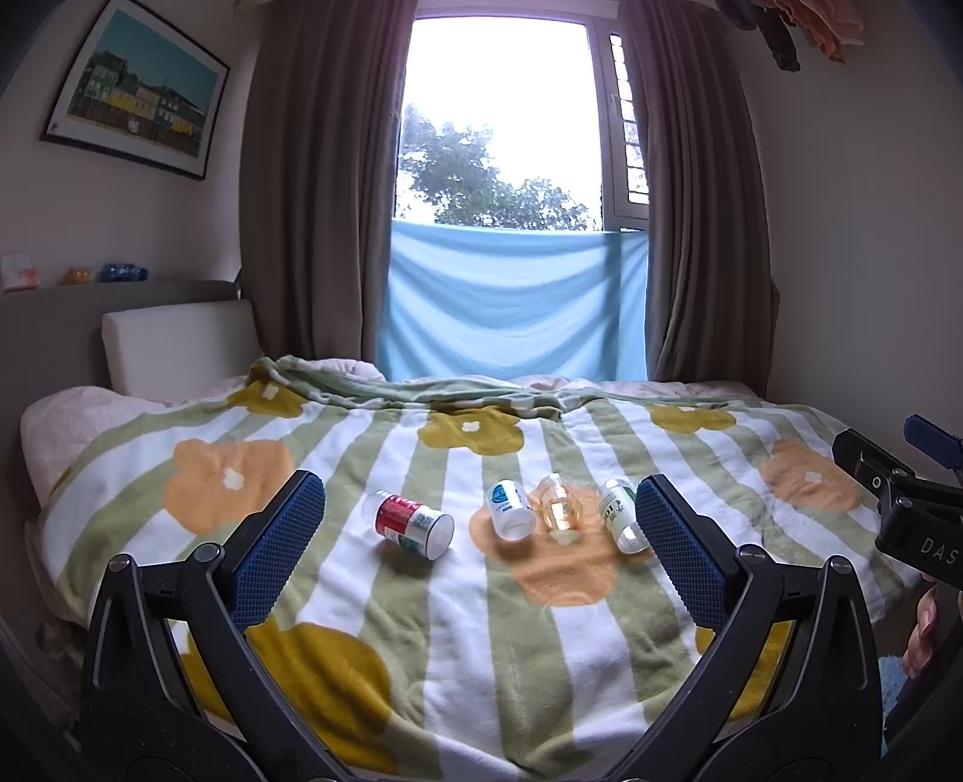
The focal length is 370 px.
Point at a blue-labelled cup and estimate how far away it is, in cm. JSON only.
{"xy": [509, 509], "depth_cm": 48.5}
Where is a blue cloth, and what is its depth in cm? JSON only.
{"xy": [512, 307], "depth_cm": 142.9}
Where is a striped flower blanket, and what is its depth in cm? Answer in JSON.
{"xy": [458, 650], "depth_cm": 29.3}
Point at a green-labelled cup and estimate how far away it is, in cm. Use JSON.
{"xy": [620, 516], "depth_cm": 44.9}
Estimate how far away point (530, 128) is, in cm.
131.5
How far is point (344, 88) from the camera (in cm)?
102.0
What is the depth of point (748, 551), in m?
0.06
